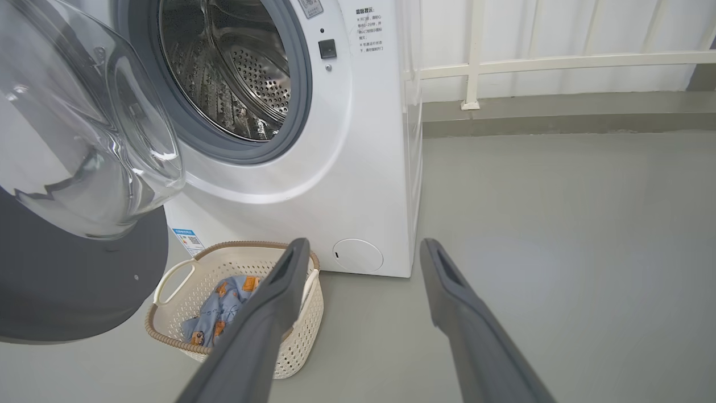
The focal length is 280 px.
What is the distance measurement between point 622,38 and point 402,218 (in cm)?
107.3

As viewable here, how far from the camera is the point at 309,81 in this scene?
386 mm

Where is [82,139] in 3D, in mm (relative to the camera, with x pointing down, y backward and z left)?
(-54, -230, 239)

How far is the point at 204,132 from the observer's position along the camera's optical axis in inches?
20.20

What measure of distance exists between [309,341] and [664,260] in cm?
68.7

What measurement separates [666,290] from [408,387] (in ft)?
1.603

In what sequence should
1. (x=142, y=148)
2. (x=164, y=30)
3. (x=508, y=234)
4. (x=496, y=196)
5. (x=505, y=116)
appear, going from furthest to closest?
1. (x=505, y=116)
2. (x=496, y=196)
3. (x=508, y=234)
4. (x=164, y=30)
5. (x=142, y=148)

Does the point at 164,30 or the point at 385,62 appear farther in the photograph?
the point at 164,30

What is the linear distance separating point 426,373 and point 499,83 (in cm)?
112.5

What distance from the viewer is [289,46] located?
358 millimetres

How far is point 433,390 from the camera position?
0.411m

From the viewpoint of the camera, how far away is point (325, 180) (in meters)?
0.455

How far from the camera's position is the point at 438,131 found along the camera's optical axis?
106.9cm

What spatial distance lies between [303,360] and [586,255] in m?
0.583

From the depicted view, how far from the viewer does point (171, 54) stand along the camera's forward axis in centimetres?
50.7

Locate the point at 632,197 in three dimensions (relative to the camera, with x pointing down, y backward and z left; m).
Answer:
(-0.011, -0.673, -0.679)

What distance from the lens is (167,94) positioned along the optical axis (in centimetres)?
47.8

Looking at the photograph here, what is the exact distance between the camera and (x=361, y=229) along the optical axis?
50.5cm

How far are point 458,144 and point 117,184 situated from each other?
1.010 metres

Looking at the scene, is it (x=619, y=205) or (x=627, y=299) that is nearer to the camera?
(x=627, y=299)

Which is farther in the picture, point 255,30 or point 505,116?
point 505,116

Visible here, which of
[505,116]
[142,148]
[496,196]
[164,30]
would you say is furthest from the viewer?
[505,116]

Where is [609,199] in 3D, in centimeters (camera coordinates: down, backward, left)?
(-0.5, -68.1, -62.4)
